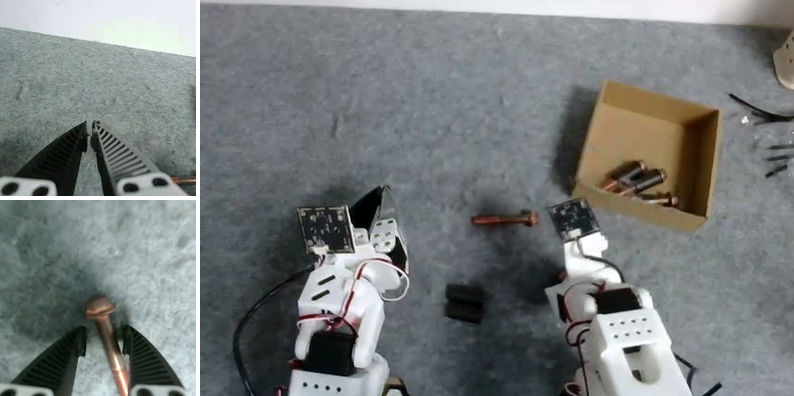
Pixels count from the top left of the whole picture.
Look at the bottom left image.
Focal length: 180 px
### How far from the camera would you say the spot at pixel column 129, row 242 is? A rough figure will do. Say it as you would aloud.
Eleven centimetres.

### Tell me how far into the scene the copper bolt at column 103, row 318 sits, measured from the camera. A rough figure will do. Say it as you would aloud.
Eleven centimetres.

### Work out how far the spot at pixel column 50, row 315 is from the copper bolt at column 103, row 318. A rough figure will do. Say it as you would aloud.
Three centimetres.

